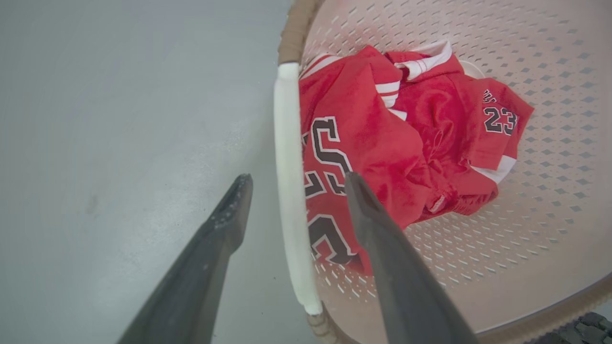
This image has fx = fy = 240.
larger camera distance the point at (533,170) or the point at (71,15): point at (533,170)
range to the point at (201,113) (mm): 254
estimated 3D distance, the point at (195,183) to the point at (201,113) (mm): 77
depth reading for the point at (129,127) (mm): 246
the point at (110,233) distance from lens (mm): 255
range to the point at (231,29) (mm): 245
depth to the point at (195,183) (mm): 258
